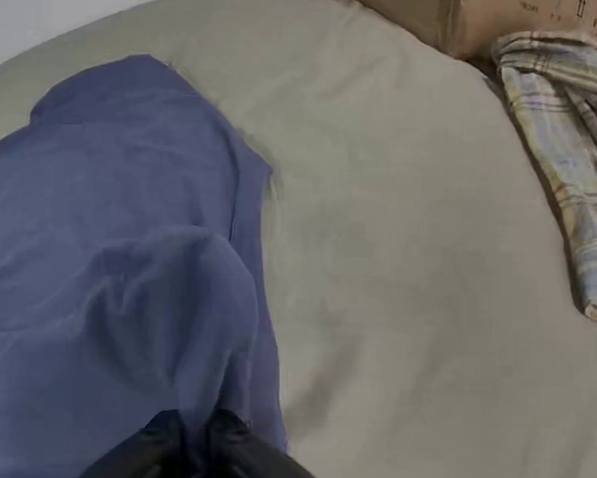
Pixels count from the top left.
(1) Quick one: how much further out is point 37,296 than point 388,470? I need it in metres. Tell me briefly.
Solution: Looks like 0.04 meters.
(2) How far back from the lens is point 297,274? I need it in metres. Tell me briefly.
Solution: Around 0.20 meters.
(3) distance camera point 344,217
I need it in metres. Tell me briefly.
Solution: It's roughly 0.22 meters from the lens.
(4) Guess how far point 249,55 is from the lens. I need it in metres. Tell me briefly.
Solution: Depth: 0.38 meters.
